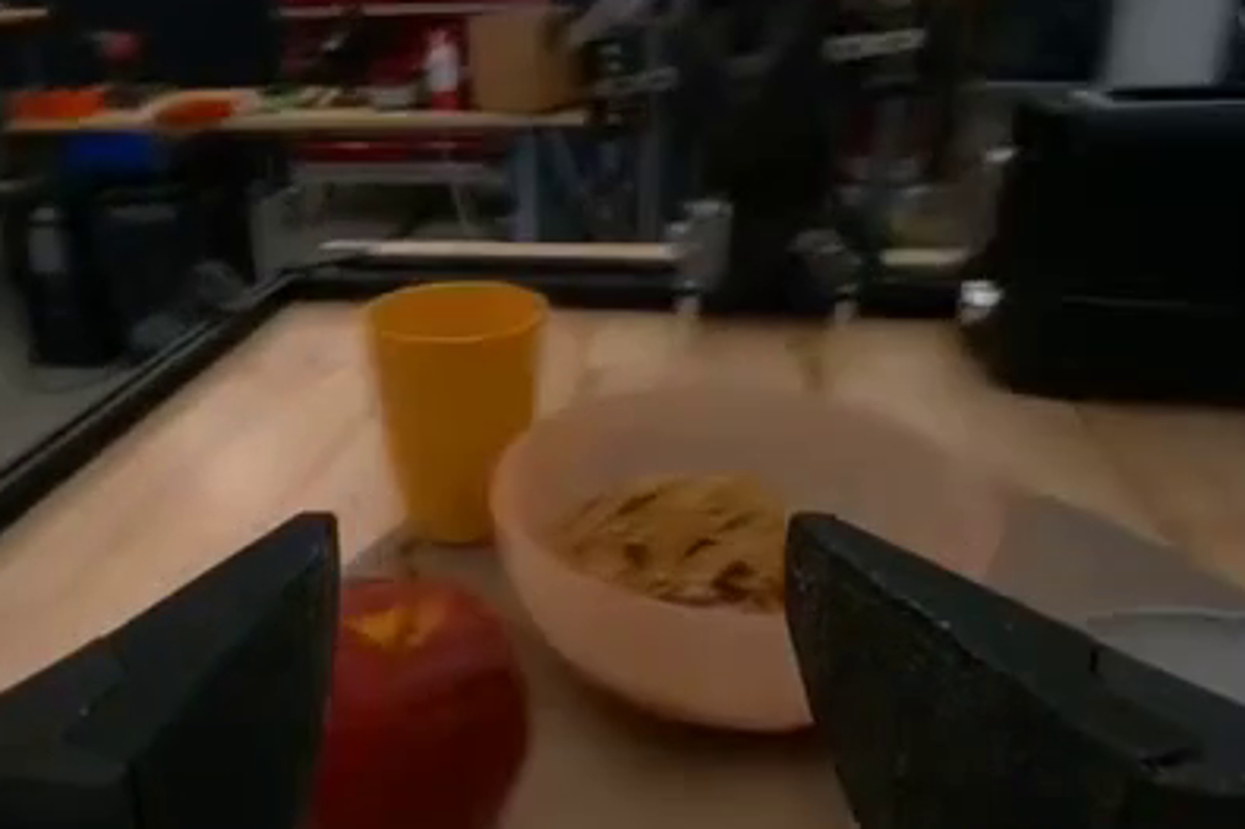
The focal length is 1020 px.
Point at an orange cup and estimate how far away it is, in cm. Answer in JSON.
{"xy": [471, 364], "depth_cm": 41.9}
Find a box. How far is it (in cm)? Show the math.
Position in the image: (521, 64)
Edge pixels: (515, 6), (529, 112)
Size in pixels = sqrt((529 - 515)^2 + (112 - 6)^2) = 107 px
True size: about 29.6 cm
Depth = focal length * true size / size in pixels = 1020 * 29.6 / 107 = 282.2 cm
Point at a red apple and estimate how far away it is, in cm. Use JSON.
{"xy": [430, 713], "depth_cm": 24.4}
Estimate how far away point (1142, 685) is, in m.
0.068
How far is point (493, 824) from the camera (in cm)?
26.5
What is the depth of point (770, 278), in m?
0.723
